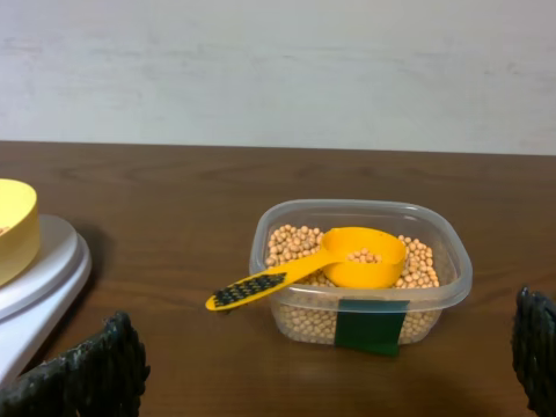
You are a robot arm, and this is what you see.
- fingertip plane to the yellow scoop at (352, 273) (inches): 5.8
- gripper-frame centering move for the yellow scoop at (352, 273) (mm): 26 right, 81 down
